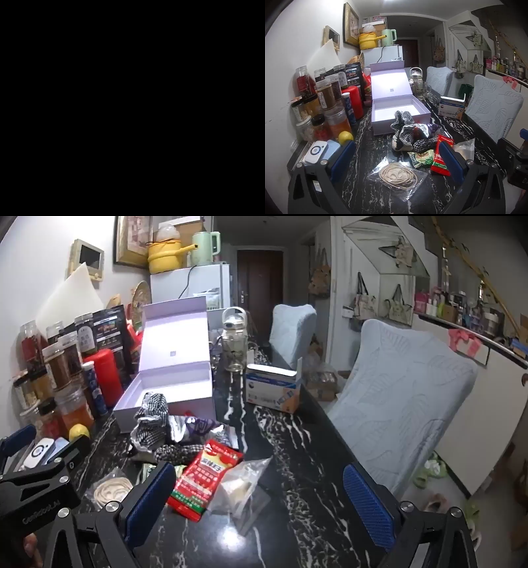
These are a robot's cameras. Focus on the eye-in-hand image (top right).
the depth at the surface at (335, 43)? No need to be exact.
Close to 51 centimeters.
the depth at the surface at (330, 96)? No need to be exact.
Close to 29 centimeters.
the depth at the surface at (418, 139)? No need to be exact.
Close to 30 centimeters.
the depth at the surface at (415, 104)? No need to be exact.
Close to 52 centimeters.
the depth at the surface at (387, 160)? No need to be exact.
Close to 26 centimeters.
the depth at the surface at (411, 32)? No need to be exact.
Close to 254 centimeters.
